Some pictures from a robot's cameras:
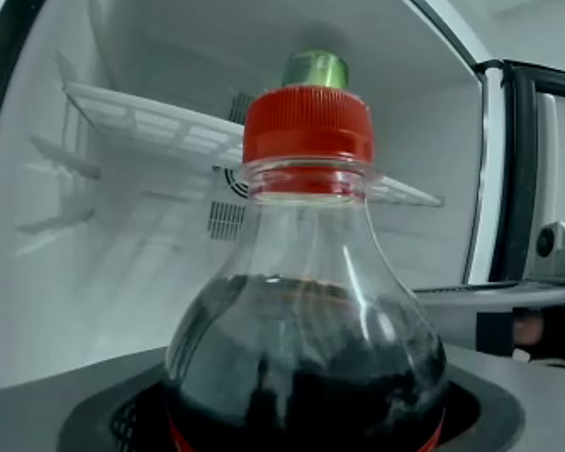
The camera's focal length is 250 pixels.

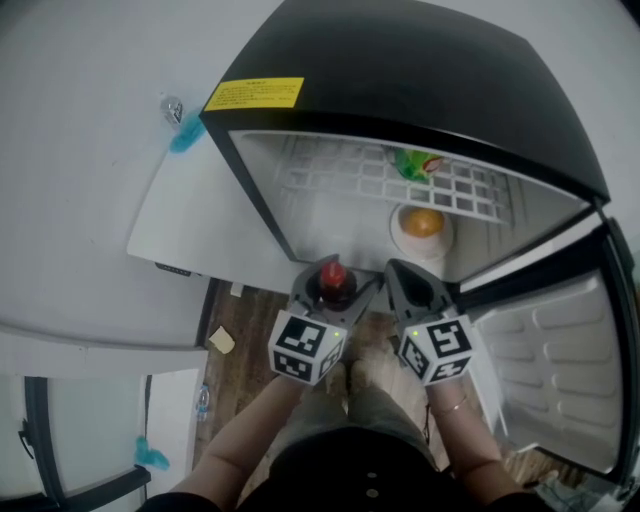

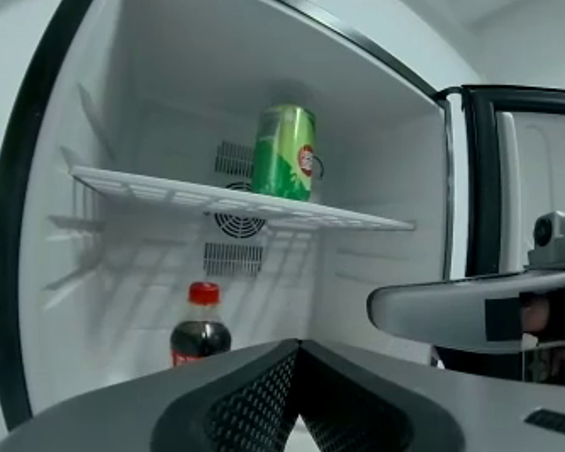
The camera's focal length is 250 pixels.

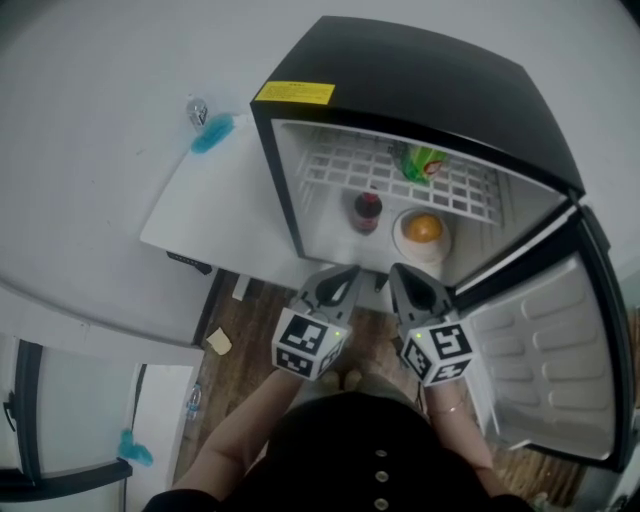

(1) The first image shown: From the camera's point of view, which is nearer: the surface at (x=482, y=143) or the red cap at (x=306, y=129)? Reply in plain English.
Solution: Closer: the red cap at (x=306, y=129)
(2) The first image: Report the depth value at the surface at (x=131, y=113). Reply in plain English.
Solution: Roughly 130 mm.
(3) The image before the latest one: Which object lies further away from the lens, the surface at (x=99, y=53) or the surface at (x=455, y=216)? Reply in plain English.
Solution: The surface at (x=455, y=216), by depth.
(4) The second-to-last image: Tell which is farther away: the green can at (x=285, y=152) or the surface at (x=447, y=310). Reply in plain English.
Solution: The green can at (x=285, y=152).
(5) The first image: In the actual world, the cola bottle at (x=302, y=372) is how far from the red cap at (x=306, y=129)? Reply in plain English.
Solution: I get 78 mm.
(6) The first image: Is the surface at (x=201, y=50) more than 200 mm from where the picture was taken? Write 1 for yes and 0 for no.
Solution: 1
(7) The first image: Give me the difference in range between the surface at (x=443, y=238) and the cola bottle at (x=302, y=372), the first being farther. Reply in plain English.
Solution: Close to 198 mm.
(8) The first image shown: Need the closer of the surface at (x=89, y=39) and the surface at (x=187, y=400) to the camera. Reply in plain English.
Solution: I'd say the surface at (x=187, y=400).
